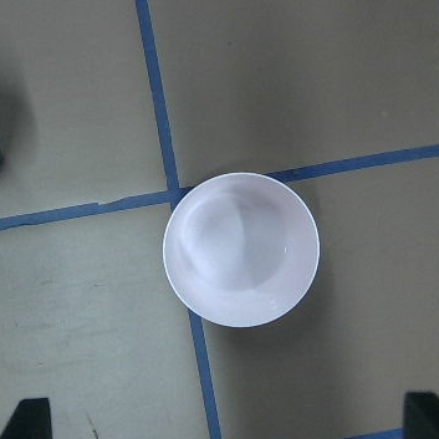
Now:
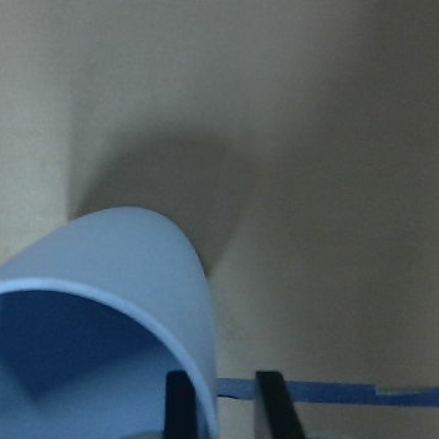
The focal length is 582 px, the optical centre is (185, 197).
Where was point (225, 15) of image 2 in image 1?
out of view
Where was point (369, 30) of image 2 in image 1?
[60, 9]
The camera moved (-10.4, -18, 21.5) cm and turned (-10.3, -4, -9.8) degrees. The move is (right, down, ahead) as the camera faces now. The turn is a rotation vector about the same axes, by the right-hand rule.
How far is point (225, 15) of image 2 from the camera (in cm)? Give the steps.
Same point in image 1: out of view, so can't triangulate
Estimated depth ≈ 22.2 cm
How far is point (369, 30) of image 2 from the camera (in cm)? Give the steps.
Same point in image 1: (60, 9)
Lens distortion: small
With the camera's turn undone = (60, 9) rotated by (10.3, 4, 9.8) degrees = (139, -129)
Shift in x = 139 − 369 = -230 px
Pixels from centre = 139 − 185 = -46 px
Depth = (focal length × move right − pixels from centre × move ahead) / shift = (582 × (-10.4) − (-46) × 21.5) / (-230) = (-6052.8 − (-989)) / (-230) = -5063.8 / (-230) = 22.0 cm
